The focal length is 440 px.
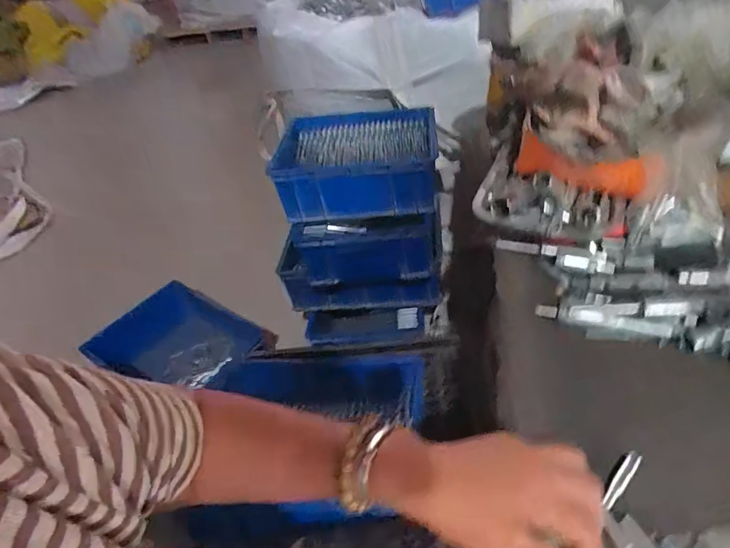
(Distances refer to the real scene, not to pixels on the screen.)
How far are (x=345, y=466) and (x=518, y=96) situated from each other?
1.788 feet

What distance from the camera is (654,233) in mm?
501

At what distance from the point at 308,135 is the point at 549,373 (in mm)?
754

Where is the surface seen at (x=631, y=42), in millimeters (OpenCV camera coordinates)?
(371, -321, 578)

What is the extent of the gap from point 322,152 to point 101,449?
33.64 inches

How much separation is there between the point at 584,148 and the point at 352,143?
0.582 m

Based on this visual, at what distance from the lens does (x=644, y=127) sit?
0.470 metres

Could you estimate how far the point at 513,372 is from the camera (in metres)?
0.457

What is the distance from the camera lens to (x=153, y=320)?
1368mm

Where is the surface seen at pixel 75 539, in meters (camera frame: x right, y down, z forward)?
(-0.153, 0.142, 0.250)

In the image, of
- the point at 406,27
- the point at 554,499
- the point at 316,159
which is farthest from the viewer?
the point at 316,159

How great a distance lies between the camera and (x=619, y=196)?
0.512m

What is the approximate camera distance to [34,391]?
9.98 inches

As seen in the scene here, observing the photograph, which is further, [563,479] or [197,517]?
[197,517]

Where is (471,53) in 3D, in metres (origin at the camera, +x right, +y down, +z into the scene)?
(0.251, -0.516, 1.012)

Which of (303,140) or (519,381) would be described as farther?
(303,140)

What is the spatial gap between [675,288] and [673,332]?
0.053 metres

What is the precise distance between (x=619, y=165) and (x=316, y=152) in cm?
70.0

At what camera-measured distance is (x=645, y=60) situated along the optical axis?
0.547m

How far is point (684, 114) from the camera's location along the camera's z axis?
48.3cm

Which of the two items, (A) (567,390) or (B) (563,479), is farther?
(A) (567,390)

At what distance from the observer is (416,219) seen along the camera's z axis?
919 millimetres

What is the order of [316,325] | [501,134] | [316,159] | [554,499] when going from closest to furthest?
1. [554,499]
2. [501,134]
3. [316,159]
4. [316,325]
